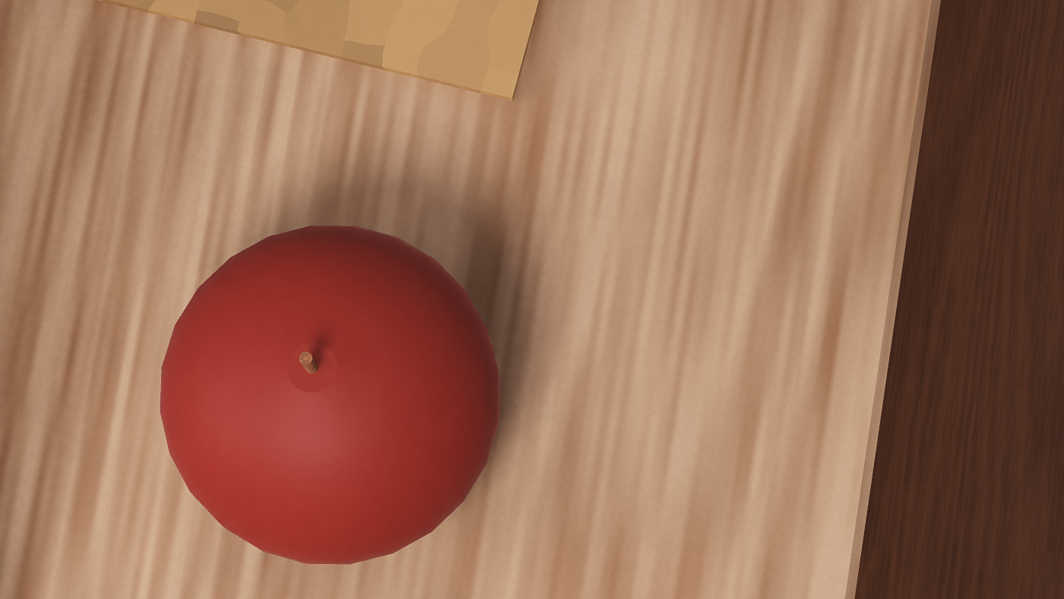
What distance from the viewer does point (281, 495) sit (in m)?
0.69

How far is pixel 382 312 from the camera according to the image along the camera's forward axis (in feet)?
2.26

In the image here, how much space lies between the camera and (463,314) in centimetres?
70.3

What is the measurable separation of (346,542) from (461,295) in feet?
0.18

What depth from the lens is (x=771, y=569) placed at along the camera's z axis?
73.5 cm

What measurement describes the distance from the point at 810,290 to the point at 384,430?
0.354 feet

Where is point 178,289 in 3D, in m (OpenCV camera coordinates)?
(-0.074, -0.002, 0.753)

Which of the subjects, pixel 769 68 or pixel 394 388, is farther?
pixel 769 68

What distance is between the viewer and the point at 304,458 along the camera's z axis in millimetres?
685

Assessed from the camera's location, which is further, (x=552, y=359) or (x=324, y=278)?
(x=552, y=359)

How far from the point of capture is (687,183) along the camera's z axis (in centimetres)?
75.1

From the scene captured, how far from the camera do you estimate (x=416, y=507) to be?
69.6 cm

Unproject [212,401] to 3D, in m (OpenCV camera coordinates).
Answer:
(-0.061, 0.020, 0.690)

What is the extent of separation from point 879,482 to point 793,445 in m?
0.95

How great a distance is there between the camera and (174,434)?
27.61 inches

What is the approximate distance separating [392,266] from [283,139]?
7.1cm

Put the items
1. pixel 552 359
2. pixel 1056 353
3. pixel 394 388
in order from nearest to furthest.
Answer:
pixel 394 388 < pixel 552 359 < pixel 1056 353

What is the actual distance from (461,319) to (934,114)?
1.04m

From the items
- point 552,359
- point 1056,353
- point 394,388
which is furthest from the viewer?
point 1056,353

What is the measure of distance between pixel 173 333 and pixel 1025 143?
3.445ft

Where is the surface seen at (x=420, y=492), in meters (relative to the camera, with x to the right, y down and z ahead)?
(-0.022, 0.037, 0.694)

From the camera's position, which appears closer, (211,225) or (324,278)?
(324,278)

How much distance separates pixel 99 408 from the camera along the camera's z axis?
0.75 meters
